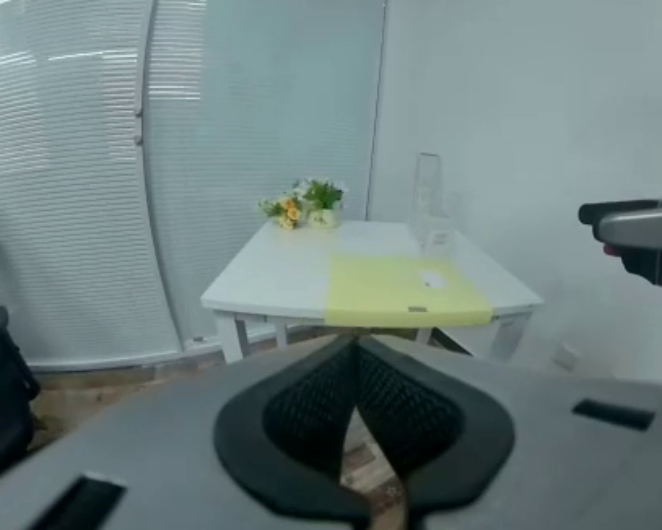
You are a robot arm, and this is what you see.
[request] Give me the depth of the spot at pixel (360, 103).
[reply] 1085 millimetres
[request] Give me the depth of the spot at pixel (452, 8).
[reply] 780 millimetres
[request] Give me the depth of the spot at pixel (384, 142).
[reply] 1212 millimetres
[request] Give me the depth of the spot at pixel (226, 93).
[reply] 841 millimetres
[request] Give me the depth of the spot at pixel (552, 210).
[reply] 717 millimetres
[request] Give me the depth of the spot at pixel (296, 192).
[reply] 874 millimetres
